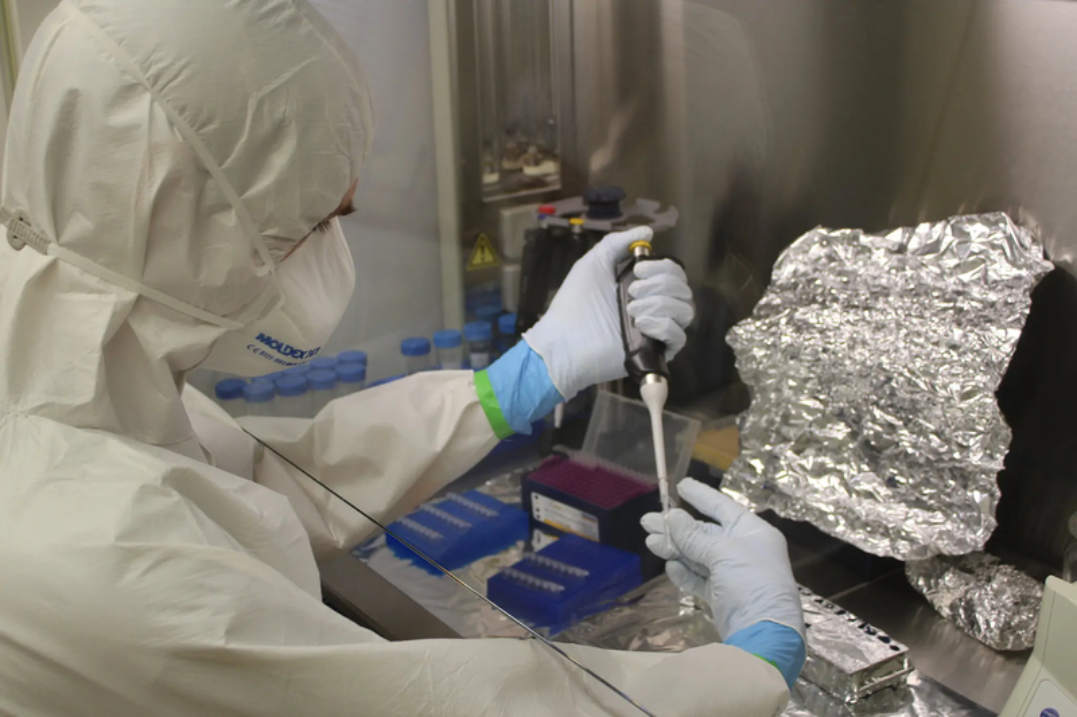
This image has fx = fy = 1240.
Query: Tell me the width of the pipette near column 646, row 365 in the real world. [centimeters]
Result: 4 cm
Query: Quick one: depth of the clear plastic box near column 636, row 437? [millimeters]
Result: 1141 mm
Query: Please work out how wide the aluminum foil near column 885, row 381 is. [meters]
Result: 0.31 m
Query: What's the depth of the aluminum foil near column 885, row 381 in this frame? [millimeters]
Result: 1146 mm
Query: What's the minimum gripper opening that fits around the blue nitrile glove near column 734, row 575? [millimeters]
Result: 83 mm
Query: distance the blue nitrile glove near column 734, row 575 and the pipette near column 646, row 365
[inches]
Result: 9 in
